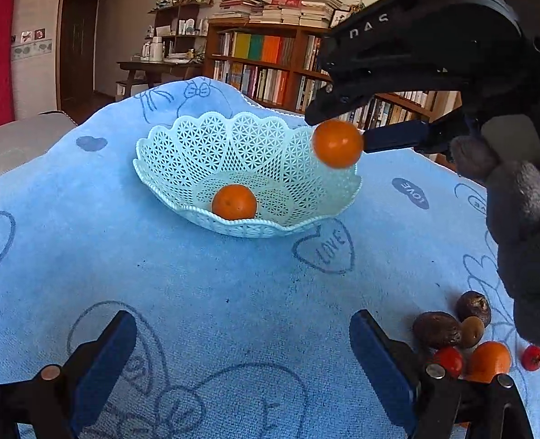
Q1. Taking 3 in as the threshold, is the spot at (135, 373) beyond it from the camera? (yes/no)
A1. Yes.

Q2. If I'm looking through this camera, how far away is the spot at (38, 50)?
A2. About 77.3 in.

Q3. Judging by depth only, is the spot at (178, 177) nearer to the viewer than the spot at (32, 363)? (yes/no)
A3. No.

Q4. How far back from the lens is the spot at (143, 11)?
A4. About 99.8 in.

